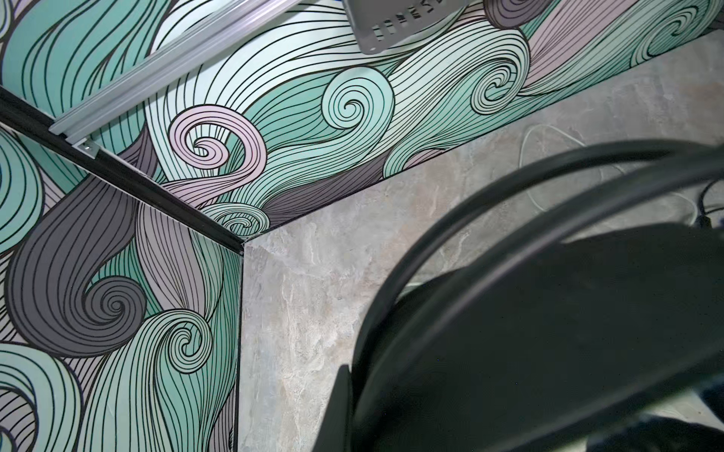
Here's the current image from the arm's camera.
Q: Check the photo: how much farther is the spot at pixel [522, 100] than the spot at pixel [300, 417] in inches?
A: Around 3.6 in deeper.
Q: How far is the spot at pixel [429, 181] from me, looking through this camera in inches?
A: Roughly 22.8 in from the viewpoint.
Q: Distance from the spot at pixel [300, 417] to the spot at pixel [522, 100] in inches?
A: Close to 29.6 in.
Q: Please report the distance between the lens and the spot at pixel [629, 67]. Give it in inches.
A: Its depth is about 21.0 in.
Q: The spot at pixel [453, 175] closer than 40 in to the lens?
A: Yes.
Q: From this vantage point, how far off is the spot at pixel [444, 165] in inches?
A: It's about 22.8 in away.
